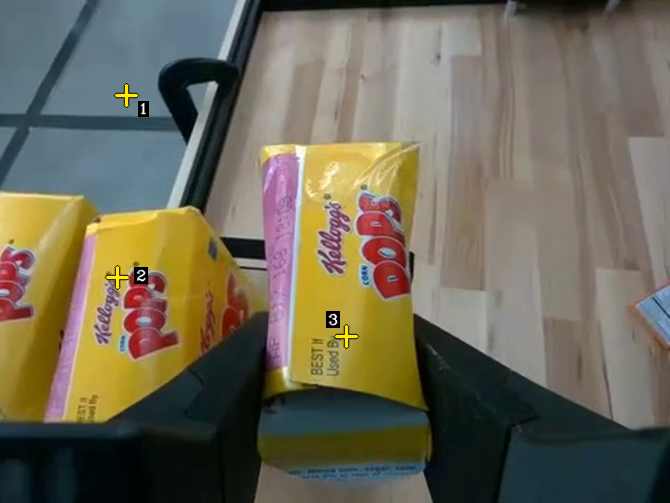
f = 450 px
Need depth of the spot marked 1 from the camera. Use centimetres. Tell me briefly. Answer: The depth is 182.6 cm.
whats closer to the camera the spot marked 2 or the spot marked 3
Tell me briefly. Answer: The spot marked 3 is the nearer one.
